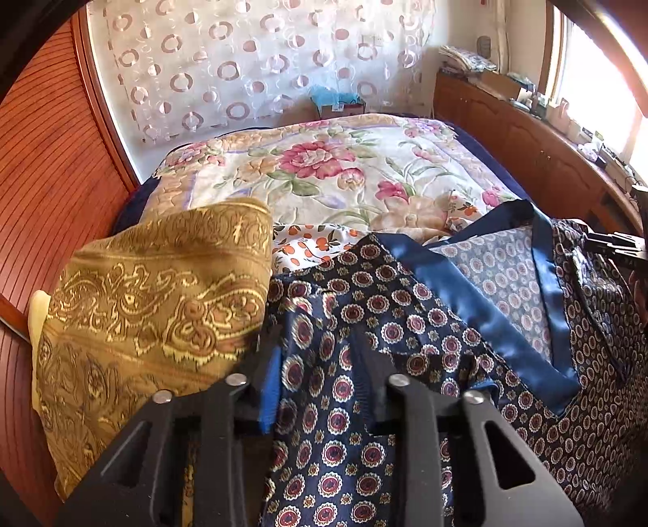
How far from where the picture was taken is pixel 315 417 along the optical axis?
0.113 metres

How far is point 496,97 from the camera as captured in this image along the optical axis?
3.175 feet

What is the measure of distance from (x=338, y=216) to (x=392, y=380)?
57.3 cm

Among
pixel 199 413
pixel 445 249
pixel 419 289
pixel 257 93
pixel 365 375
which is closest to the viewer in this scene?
pixel 199 413

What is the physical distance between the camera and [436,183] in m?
0.714

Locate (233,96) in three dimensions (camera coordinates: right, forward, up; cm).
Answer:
(-57.2, 129.7, 117.3)

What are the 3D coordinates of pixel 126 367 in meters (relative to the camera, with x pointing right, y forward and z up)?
(-0.086, 0.081, -0.043)

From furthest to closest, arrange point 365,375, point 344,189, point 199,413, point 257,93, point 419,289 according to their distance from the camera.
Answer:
point 257,93 > point 344,189 > point 419,289 > point 365,375 > point 199,413

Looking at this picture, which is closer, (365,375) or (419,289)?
(365,375)

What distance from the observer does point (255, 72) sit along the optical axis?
120.0 cm

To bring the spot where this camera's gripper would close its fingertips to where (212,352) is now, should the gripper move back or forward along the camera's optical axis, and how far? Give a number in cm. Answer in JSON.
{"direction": "back", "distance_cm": 3.4}

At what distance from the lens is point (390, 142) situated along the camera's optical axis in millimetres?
870

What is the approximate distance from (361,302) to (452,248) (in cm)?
11.2

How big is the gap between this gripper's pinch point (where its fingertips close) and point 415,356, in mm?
67

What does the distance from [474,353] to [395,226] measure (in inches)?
18.88

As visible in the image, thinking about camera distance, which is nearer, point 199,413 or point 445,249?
point 199,413

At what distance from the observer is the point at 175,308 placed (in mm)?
103

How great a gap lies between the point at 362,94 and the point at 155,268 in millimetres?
1885

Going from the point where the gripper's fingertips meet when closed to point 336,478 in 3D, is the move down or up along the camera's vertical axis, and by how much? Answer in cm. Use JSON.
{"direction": "down", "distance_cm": 7.6}

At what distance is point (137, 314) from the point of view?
101 millimetres

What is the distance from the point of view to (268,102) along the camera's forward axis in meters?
1.400

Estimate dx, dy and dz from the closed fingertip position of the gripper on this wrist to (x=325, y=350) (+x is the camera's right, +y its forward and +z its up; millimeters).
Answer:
(4, 3, -9)

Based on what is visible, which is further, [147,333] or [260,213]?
[260,213]

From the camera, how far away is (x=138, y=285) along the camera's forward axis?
113 millimetres

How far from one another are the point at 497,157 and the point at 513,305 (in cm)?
161.0

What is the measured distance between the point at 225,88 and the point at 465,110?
1672 mm

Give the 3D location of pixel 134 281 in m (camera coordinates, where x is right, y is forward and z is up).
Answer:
(-0.106, 0.115, -0.005)
